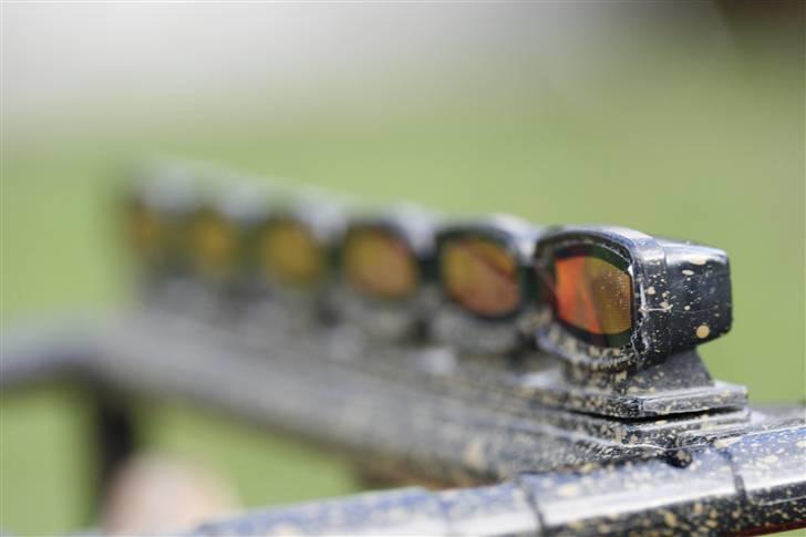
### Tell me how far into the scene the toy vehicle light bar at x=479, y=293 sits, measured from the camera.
8.6 in

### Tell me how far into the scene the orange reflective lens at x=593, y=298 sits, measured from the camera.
7.4 in

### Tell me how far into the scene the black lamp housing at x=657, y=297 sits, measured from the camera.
7.0 in

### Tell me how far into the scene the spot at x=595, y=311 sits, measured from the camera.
7.4 in

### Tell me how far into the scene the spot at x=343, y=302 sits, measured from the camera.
10.6 in

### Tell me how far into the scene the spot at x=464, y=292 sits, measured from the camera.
8.8 in

